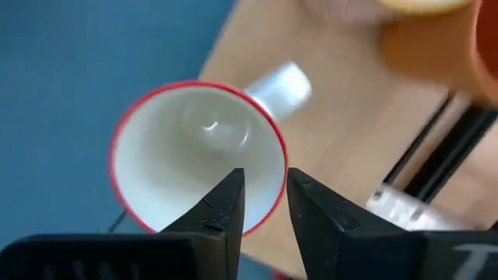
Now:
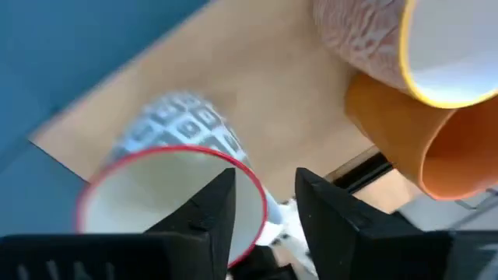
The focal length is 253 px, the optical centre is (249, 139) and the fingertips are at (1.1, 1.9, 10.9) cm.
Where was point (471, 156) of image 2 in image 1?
out of view
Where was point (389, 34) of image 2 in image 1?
out of view
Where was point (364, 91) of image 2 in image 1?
[391, 39]
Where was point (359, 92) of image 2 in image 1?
[389, 42]
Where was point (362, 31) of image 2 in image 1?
out of view
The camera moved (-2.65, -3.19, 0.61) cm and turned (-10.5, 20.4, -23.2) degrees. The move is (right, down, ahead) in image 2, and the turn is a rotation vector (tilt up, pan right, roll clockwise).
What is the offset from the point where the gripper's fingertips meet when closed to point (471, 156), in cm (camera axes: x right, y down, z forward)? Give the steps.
In image 1: out of view, so can't triangulate
Depth ≈ 18.2 cm
Right of the camera ≈ 16.2 cm
Down from the camera ≈ 1.2 cm
From the fingertips = (right, down, depth) − fingertips = (16.2, 1.2, 18.2) − (1.1, 1.9, 10.9) = (15.1, -0.7, 7.3) cm
If I closed now, would that point be between the fingertips? no
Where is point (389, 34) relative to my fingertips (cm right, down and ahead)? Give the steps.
In image 1: out of view, so can't triangulate
Depth ≈ 10.7 cm
Right of the camera = (x − centre x) × depth / focal length = (389 − 249) × 10.7 / 253 = 5.9 cm
Down from the camera = (y − centre y) × depth / focal length = (34 − 139) × 10.7 / 253 = -4.4 cm
From the fingertips = (right, down, depth) − fingertips = (5.9, -4.4, 10.7) − (1.1, 1.9, 10.9) = (4.8, -6.3, -0.2) cm
If I closed now, would that point be between the fingertips? no
